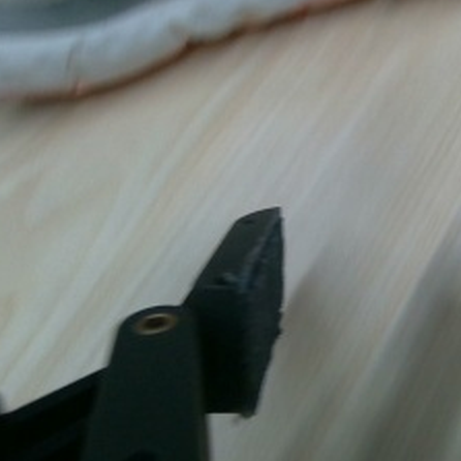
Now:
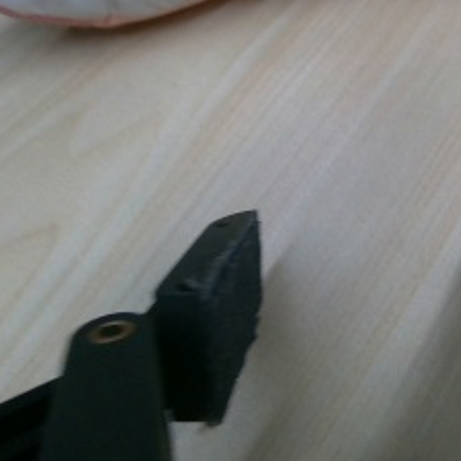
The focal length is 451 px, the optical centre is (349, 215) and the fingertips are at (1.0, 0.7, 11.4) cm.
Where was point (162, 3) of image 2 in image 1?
[125, 67]
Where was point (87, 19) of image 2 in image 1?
[55, 89]
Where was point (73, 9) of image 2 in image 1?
[37, 83]
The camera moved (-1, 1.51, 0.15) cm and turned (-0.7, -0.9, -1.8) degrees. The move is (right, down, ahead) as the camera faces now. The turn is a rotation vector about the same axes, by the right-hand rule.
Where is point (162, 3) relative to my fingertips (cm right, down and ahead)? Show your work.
Same point in image 1: (125, 67)
Lens distortion: small
Corrected for the turn = (125, 67) rotated by (0.7, 0.9, 1.8) degrees = (138, 55)
Shift in y = 55 - 3 = 52 px
Pixels from centre = 55 - 215 = -160 px
Depth = (focal length × move down - pixels from centre × move ahead) / shift = (451 × 1.51 - (-160) × 0.15) / 52 = (681.01 - (-24)) / 52 = 705.01 / 52 = 13.6 cm
Right of the camera = (x - centre x) × depth / focal length = (162 - 349) × 13.6 / 451 = -5.6 cm
Down from the camera = (y - centre y) × depth / focal length = (3 - 215) × 13.6 / 451 = -6.4 cm
From the fingertips = (right, down, depth) - fingertips = (-5.6, -6.4, 13.6) - (1.0, 0.7, 11.4) = (-6.6, -7.1, 2.2) cm
Between the fingers? no
